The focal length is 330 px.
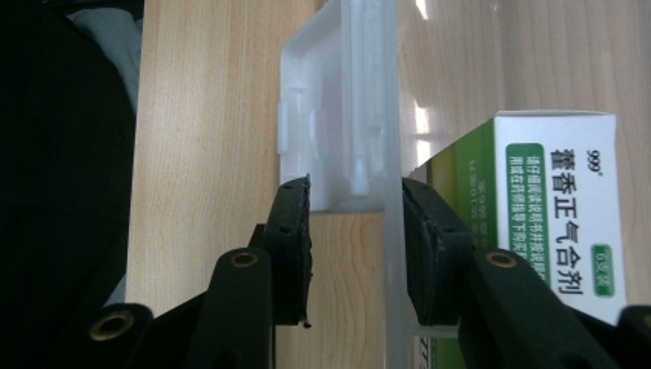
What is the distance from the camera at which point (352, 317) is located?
0.551 ft

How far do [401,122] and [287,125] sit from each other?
0.09 metres

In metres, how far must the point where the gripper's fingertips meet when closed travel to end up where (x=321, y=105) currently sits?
0.04

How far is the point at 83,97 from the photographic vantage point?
0.24 m

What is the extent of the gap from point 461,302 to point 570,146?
0.04 metres

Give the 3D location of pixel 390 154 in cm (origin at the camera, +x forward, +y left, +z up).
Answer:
(6.8, -1.4, 0.6)

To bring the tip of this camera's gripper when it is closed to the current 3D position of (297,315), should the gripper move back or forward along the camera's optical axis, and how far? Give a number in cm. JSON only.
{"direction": "back", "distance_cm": 3.4}

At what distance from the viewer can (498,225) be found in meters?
0.08

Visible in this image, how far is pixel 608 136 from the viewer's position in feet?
0.26

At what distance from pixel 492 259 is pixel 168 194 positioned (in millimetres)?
163

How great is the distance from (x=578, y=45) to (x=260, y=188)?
187mm

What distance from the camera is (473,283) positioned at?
64 millimetres

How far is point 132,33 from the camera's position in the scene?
0.28 meters

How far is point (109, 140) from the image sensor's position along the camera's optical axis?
0.25 metres

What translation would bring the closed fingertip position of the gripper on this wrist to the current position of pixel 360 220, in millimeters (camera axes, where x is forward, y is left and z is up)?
(60, -10, -10)

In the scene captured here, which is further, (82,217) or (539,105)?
(82,217)

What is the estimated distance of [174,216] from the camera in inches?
7.01

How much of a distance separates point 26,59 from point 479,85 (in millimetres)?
279

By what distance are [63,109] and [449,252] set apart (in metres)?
0.26

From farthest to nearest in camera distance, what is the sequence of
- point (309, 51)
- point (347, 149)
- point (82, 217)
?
point (82, 217) → point (309, 51) → point (347, 149)

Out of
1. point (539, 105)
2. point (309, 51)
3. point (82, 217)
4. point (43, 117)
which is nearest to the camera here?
point (309, 51)

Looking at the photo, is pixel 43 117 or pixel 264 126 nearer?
pixel 264 126

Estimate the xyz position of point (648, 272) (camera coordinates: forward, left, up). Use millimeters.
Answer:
(162, -159, -43)

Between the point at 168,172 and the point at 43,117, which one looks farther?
the point at 43,117

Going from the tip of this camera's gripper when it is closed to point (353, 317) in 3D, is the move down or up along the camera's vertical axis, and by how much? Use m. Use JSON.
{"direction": "down", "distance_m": 0.058}

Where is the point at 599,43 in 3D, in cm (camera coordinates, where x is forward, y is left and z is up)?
(17.8, -14.8, 7.6)

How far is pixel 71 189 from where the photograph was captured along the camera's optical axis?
228 mm
